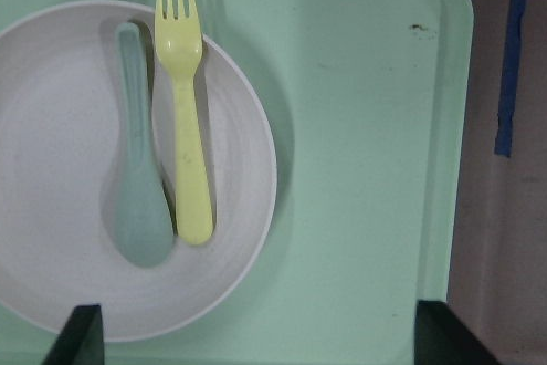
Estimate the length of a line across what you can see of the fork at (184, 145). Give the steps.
Physical size ≈ 14.1 cm
Endpoints: (176, 10), (190, 244)
Size in the image = √((190 − 176)² + (244 − 10)²) = 234 px
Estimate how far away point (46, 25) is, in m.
0.290
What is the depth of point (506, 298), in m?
0.333
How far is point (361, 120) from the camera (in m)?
0.317
